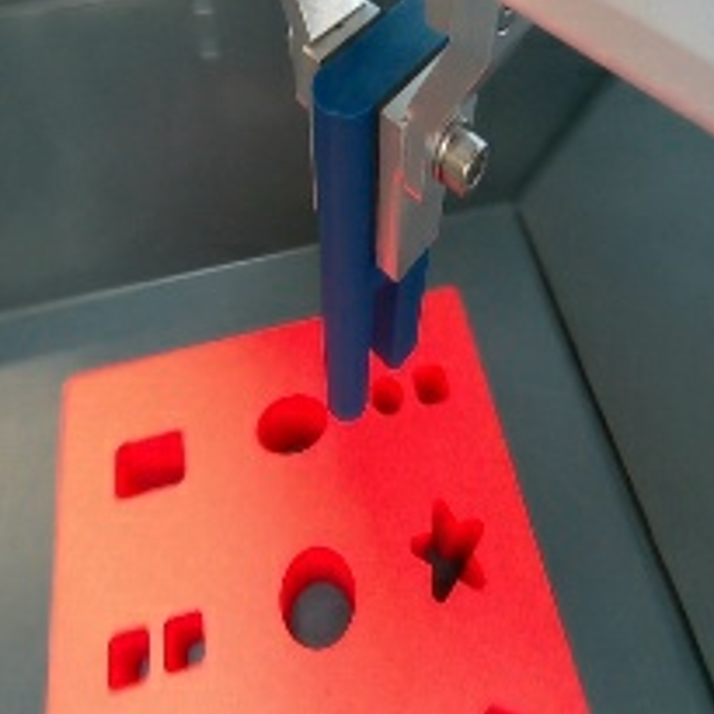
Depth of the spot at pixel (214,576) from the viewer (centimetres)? approximately 25.9 centimetres
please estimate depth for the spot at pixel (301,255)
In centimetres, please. approximately 40.0 centimetres
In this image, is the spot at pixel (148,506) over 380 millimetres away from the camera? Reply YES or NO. NO
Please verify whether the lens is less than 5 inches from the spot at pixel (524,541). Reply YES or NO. NO
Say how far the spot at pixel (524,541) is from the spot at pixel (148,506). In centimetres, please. approximately 18.7 centimetres
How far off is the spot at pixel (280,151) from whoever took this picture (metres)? approximately 0.359 metres
